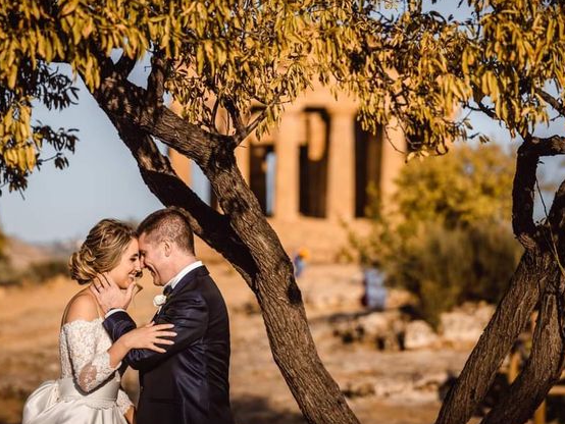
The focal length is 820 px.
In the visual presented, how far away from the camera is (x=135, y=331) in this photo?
172 inches

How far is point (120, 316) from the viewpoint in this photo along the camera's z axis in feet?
15.1

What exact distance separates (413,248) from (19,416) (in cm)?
991

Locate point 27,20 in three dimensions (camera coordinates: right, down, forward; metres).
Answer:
(-1.41, -1.05, 4.53)

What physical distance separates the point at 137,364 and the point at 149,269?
566mm

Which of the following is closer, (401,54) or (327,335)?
(401,54)

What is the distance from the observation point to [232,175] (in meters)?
5.35

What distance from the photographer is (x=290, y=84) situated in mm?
5460

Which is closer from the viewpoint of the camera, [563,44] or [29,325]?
[563,44]

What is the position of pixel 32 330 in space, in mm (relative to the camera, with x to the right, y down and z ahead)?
(-6817, 3235, 22451)

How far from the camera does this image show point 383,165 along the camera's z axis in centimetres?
3845

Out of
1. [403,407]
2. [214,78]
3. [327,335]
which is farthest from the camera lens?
[327,335]

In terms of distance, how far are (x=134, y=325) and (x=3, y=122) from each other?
52.7 inches

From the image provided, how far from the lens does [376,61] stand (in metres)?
6.10

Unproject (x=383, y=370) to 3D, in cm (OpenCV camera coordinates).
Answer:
(176, 275, 1430)

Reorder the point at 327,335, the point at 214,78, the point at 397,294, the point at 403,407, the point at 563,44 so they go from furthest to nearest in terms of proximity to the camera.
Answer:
the point at 397,294
the point at 327,335
the point at 403,407
the point at 214,78
the point at 563,44

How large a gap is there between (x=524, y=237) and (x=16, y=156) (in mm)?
3194

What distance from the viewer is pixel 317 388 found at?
17.9ft

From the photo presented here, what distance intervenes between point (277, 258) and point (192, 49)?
4.82 feet

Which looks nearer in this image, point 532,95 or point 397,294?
point 532,95

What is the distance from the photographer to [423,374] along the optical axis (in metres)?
13.1

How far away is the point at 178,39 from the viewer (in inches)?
180

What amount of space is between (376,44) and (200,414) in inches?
125
